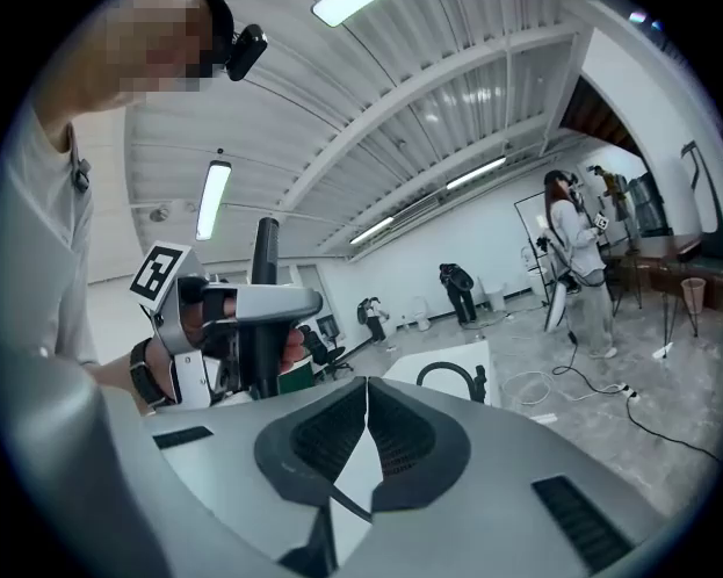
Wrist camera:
Would you say pixel (366, 253) sits under 1100 centimetres away from the camera? -> Yes.
What's the difference between how far pixel (367, 274) is and how far pixel (475, 255) is from the camera? [cm] Roughly is fine. Spell it out. -> One hundred seventy-eight centimetres.
Is pixel (395, 318) less than 300 centimetres out from the lens? -> No.
